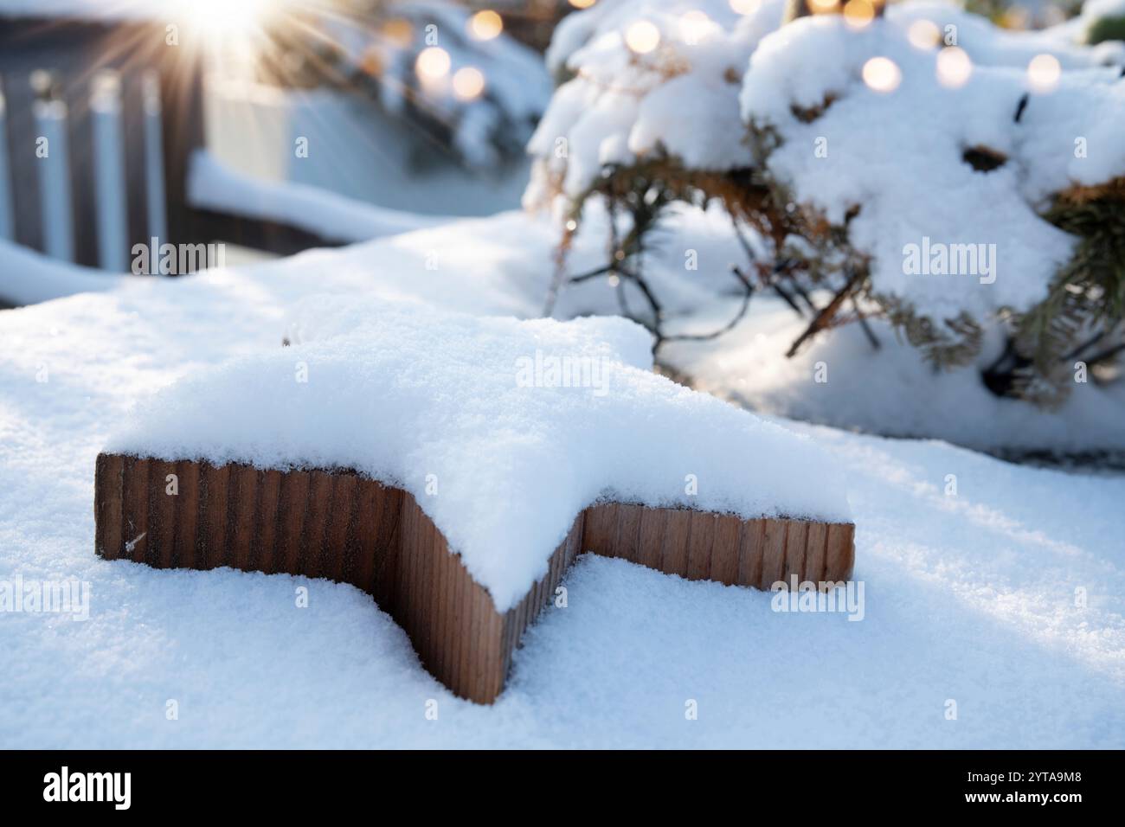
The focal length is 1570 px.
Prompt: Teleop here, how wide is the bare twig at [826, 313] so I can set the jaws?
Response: About 5 mm.

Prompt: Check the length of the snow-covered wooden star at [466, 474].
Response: About 226 mm.

